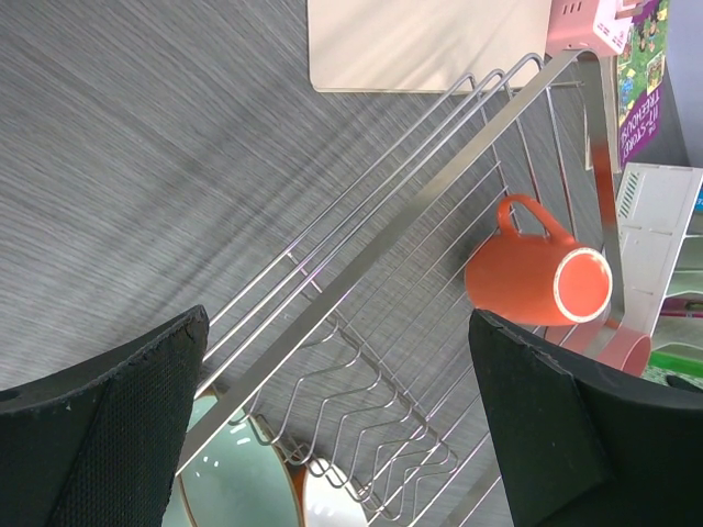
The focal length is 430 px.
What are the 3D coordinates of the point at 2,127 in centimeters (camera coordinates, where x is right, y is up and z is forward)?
(-17.2, 6.8, 20.9)

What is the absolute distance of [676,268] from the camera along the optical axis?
588mm

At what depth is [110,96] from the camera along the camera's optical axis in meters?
0.230

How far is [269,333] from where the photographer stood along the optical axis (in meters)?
0.329

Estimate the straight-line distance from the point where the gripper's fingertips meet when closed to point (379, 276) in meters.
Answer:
0.231

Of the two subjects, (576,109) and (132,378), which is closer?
(132,378)

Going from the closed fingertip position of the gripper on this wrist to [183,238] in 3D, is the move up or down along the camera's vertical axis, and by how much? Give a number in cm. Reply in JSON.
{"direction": "up", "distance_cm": 3.5}

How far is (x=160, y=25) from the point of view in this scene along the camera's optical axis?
23.4 centimetres

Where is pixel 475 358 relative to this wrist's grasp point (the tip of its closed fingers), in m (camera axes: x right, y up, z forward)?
(0.045, -0.013, -0.004)

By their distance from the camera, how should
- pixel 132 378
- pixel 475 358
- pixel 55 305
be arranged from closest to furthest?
pixel 132 378 → pixel 475 358 → pixel 55 305

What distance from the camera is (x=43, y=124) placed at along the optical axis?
0.714ft

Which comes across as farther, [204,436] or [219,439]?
[219,439]

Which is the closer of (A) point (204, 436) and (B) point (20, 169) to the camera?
(A) point (204, 436)

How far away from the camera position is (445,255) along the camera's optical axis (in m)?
0.419

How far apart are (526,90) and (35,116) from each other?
26.0 cm

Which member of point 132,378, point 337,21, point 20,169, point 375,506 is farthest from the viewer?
point 375,506

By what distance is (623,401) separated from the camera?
7.1 cm

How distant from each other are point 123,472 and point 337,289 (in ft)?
0.435

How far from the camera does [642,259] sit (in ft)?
1.855

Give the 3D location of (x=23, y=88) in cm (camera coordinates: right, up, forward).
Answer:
(-16.1, 8.7, 20.9)

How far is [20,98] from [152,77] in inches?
2.49

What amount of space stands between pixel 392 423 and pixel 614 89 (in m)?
0.423

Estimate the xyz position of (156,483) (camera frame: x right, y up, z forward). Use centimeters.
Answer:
(-5.0, -5.6, 10.9)

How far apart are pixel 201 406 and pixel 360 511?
190mm

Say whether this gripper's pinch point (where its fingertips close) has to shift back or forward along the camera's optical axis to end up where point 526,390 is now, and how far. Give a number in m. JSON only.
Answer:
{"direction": "back", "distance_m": 0.044}

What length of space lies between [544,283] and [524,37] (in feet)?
0.714

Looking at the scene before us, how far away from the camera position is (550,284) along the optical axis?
0.320 metres
